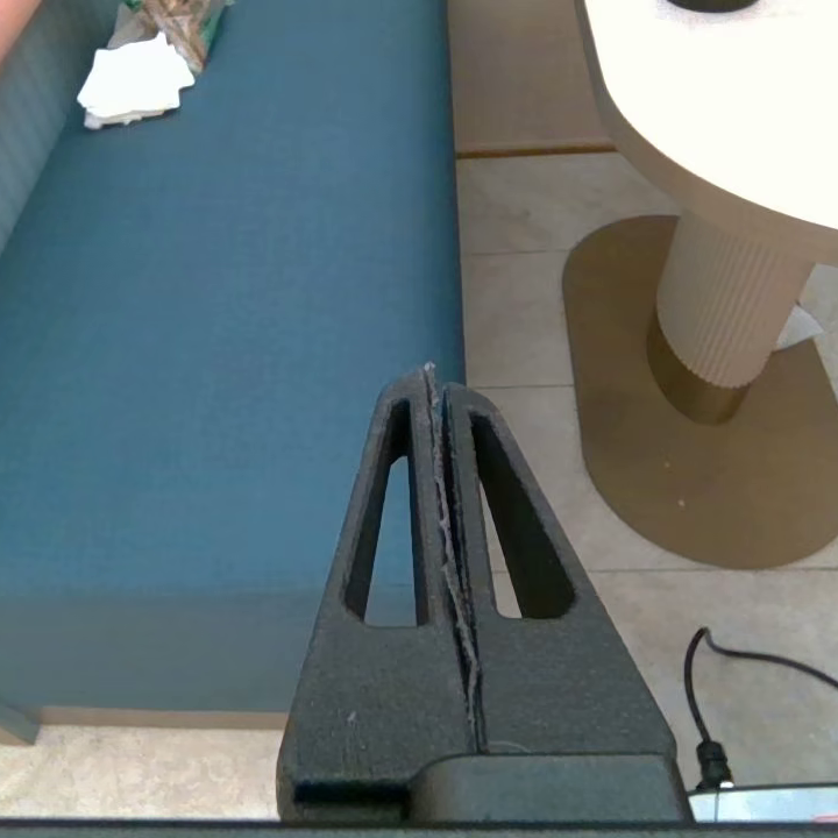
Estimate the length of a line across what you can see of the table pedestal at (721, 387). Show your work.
Real size ≈ 39.0 cm
Edge pixels: (579, 421), (822, 364)
Size in the image = √((822 - 579)² + (421 - 364)²) = 250 px
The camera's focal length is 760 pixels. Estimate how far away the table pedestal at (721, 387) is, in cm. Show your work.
Depth = focal length · real size / size in the image = 760 · 39.0 / 250 = 118.6 cm
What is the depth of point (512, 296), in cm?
131.5
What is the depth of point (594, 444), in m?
1.111
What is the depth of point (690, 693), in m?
0.917
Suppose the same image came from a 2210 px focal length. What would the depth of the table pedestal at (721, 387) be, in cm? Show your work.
Depth = focal length · real size / size in the image = 2210 · 39.0 / 250 = 344.8 cm
